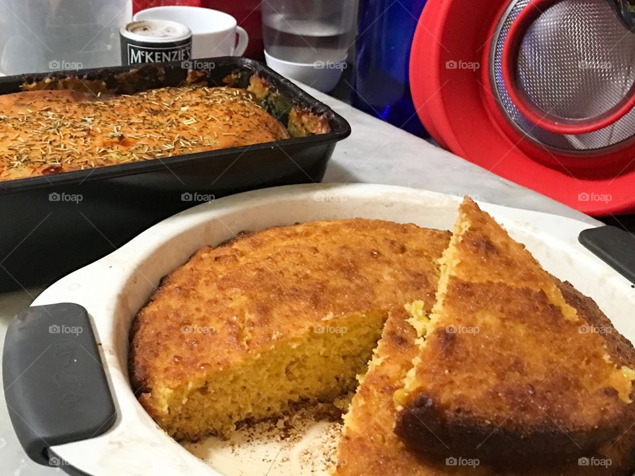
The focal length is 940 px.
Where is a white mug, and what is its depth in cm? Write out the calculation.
Pixel: (203, 29)
Opposite edges: (137, 12), (245, 45)
Apparent size = sqrt((245 - 137)^2 + (45 - 12)^2) = 113 px
Physical size ≈ 11.5 cm
Depth = focal length * physical size / apparent size = 940 * 11.5 / 113 = 95.7 cm
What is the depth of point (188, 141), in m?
0.73
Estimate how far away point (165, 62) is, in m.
0.81
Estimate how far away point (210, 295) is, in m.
0.66
